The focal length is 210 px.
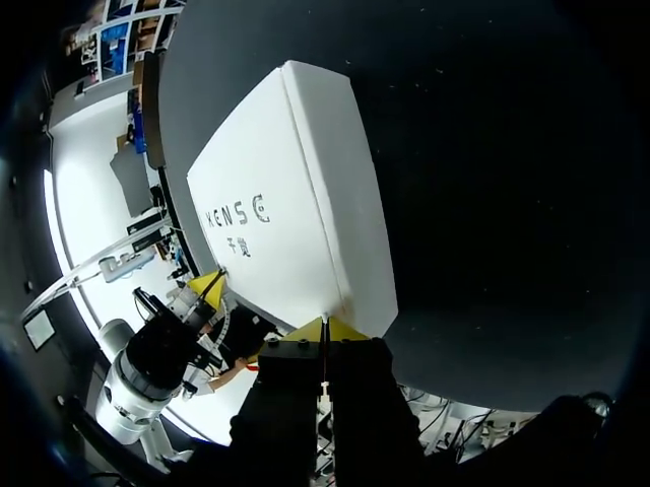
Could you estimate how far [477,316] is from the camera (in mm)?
84

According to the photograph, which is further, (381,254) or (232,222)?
(232,222)

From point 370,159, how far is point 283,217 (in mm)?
48

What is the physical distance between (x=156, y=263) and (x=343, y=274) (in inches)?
132.68

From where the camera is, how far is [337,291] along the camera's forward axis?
0.09 metres

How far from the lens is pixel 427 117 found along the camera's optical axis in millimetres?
69

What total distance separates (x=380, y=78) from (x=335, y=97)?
0.080ft

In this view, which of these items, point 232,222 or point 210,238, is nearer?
point 232,222

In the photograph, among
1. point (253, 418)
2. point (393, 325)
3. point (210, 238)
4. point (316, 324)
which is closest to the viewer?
point (253, 418)

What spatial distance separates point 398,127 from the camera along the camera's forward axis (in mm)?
79

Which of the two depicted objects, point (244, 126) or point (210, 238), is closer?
point (244, 126)

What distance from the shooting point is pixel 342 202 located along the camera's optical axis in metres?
0.08

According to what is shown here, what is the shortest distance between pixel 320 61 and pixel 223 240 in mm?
157

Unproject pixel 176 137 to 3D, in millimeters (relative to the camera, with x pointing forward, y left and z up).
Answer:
(335, 328, 232)

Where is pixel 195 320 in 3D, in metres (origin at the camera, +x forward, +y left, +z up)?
(0.204, 0.154, -0.088)

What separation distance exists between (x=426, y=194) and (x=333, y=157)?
4.3cm

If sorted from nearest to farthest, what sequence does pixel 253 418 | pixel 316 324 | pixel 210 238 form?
pixel 253 418 → pixel 316 324 → pixel 210 238

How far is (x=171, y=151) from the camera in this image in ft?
1.35

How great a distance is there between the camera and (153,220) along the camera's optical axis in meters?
0.98

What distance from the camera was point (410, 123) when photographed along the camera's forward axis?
0.07 meters

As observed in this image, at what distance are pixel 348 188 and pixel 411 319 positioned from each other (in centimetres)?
8.5

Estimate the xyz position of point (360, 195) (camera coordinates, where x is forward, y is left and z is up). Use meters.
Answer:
(0.088, -0.014, 0.021)

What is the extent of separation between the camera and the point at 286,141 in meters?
0.07
